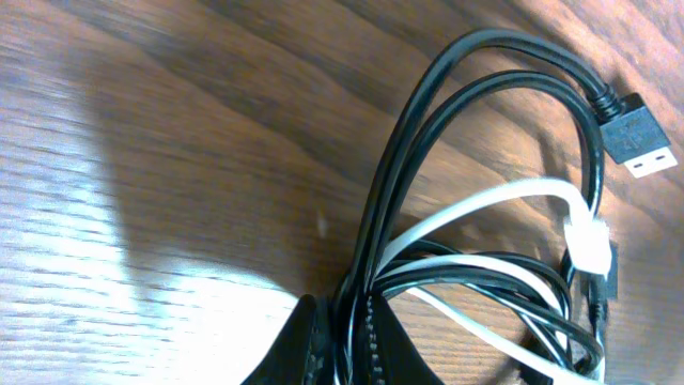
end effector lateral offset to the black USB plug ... 3.7 in right.
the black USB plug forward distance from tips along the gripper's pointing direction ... 1.4 in.
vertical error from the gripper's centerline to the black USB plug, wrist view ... 1.5 in up.
